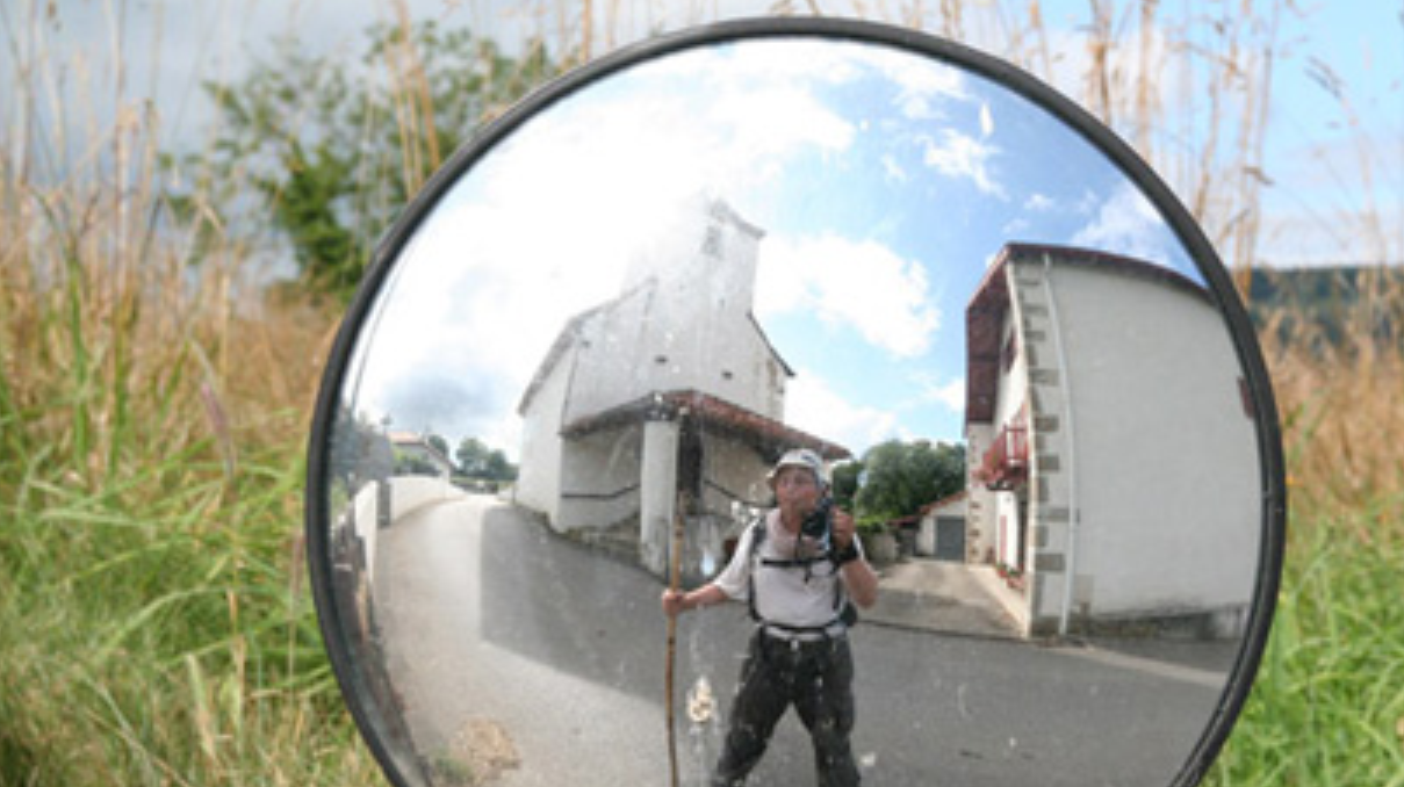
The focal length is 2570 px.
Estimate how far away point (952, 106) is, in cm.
155.2
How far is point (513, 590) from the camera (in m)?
1.569
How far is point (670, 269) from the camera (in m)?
1.511
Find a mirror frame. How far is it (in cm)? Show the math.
Location: (1039, 102)
Endpoints: (329, 367), (1283, 548)
Apparent size = sqrt((1283 - 329)^2 + (548 - 367)^2) = 971 px
Real size: about 60.0 cm
Distance from the camera = focal length * real size / apparent size = 2570 * 60.0 / 971 = 158.8 cm
